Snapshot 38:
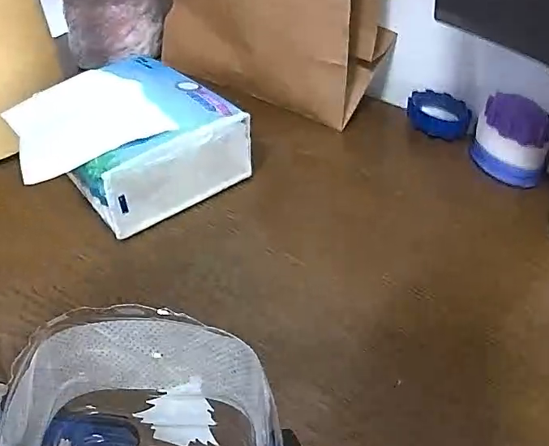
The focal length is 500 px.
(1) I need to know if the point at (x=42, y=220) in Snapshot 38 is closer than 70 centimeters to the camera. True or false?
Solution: true
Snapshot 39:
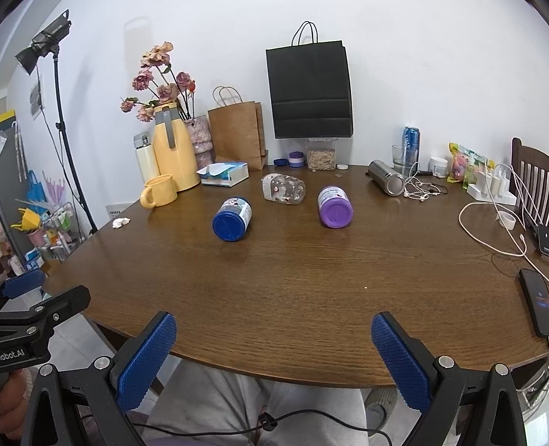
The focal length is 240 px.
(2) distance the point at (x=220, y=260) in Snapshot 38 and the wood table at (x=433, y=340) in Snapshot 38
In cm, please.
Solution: About 12.5 centimeters, straight-line.
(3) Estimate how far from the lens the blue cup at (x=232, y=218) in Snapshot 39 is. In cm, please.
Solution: The camera is 40.9 centimeters from the blue cup at (x=232, y=218) in Snapshot 39.
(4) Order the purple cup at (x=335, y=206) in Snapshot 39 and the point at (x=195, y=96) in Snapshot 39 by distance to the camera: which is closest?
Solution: The purple cup at (x=335, y=206) in Snapshot 39 sits closer.
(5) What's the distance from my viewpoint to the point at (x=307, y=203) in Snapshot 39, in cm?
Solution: Close to 55.6 centimeters.
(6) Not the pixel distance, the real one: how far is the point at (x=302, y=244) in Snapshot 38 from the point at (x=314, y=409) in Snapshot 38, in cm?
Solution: Approximately 10.3 centimeters.
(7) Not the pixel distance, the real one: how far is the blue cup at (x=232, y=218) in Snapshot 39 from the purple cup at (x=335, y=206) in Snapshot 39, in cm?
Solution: Roughly 18.7 centimeters.
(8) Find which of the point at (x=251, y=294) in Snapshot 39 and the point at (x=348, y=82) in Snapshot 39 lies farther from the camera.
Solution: Looks like the point at (x=348, y=82) in Snapshot 39.
